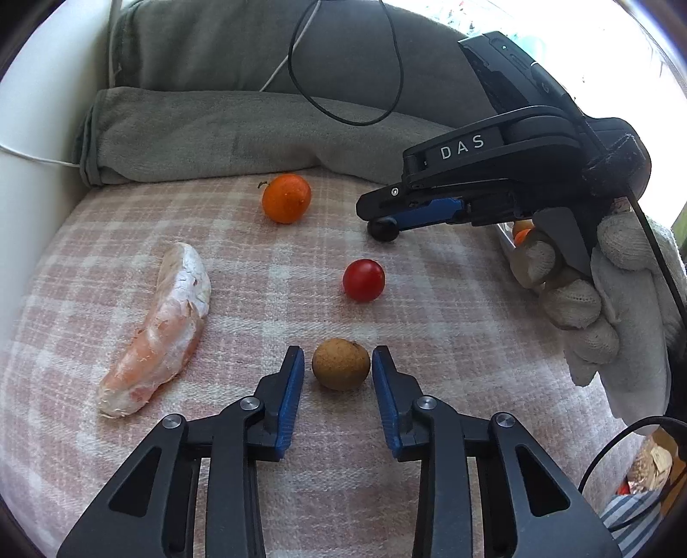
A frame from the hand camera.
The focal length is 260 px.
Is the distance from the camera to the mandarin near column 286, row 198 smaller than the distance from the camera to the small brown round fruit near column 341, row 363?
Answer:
nope
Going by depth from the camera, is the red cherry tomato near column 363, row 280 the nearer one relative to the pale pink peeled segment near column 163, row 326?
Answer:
nope
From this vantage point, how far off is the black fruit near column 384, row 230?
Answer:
18.8 cm
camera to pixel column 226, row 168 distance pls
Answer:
20.4 cm
